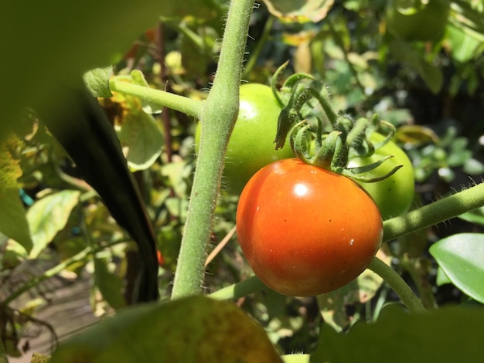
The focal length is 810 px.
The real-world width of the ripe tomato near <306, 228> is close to five centimetres.
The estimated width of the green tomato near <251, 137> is four centimetres.
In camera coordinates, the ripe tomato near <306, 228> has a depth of twenty-seven centimetres.
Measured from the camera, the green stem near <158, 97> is twenty-nine centimetres away.
